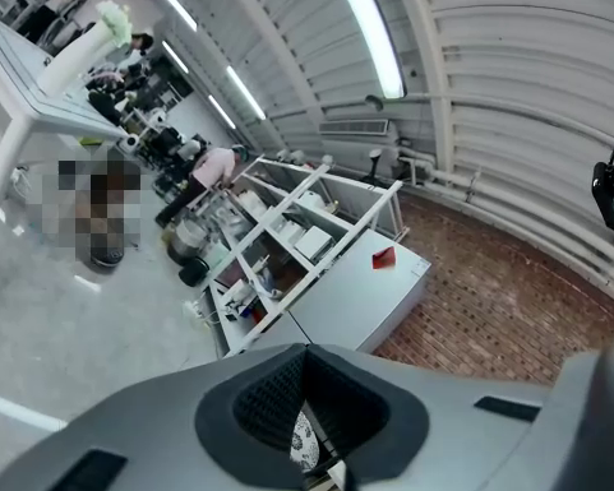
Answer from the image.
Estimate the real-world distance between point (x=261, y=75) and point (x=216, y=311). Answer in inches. The segment joining point (x=261, y=75) and point (x=216, y=311) has a length of 160.6 inches.
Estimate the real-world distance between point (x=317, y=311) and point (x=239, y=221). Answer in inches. The segment joining point (x=317, y=311) and point (x=239, y=221) has a length of 73.1 inches.
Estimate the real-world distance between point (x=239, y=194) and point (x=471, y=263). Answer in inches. The segment joining point (x=239, y=194) and point (x=471, y=263) has a length of 130.7 inches.
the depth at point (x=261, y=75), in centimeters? In this image, the depth of point (x=261, y=75) is roughly 294.1 centimeters.
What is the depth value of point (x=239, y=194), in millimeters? Point (x=239, y=194) has a depth from the camera of 3154 millimeters.
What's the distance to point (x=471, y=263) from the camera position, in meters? The estimated depth of point (x=471, y=263) from the camera is 1.464 meters.
